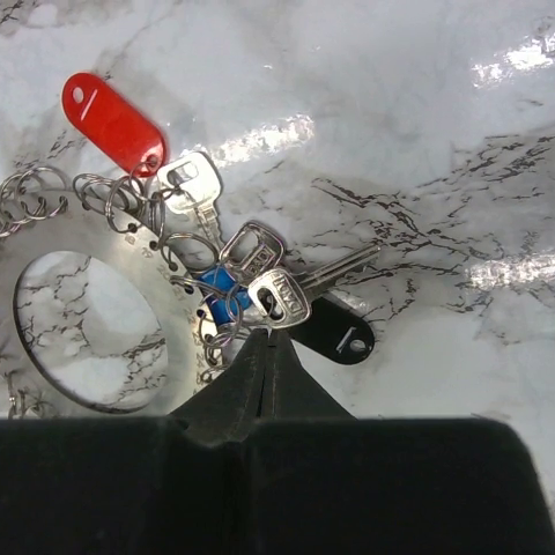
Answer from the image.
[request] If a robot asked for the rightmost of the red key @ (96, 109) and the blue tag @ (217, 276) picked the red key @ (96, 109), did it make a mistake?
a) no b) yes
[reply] b
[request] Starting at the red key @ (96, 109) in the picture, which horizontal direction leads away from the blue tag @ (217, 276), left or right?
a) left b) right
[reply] a
